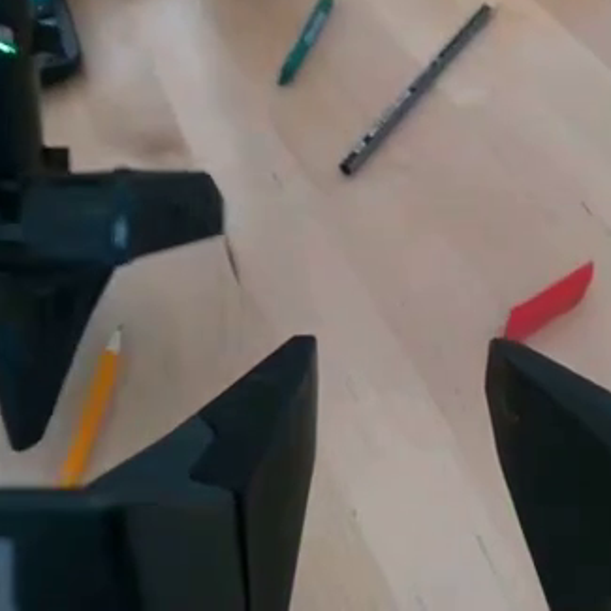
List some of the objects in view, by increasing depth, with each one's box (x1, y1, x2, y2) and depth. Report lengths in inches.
red plastic piece: [504, 261, 594, 340], 9.7 in
yellow pencil: [58, 327, 122, 489], 10.1 in
black pen: [340, 4, 494, 177], 12.4 in

